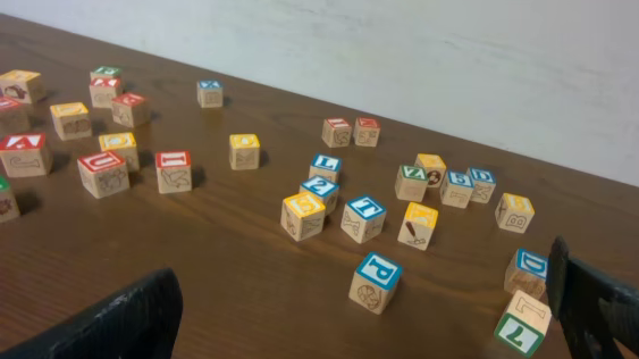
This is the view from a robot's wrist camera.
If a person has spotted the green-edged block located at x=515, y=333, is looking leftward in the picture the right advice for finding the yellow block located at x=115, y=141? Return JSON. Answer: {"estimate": "yes"}
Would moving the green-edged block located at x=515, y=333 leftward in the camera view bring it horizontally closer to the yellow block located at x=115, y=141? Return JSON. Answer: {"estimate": "yes"}
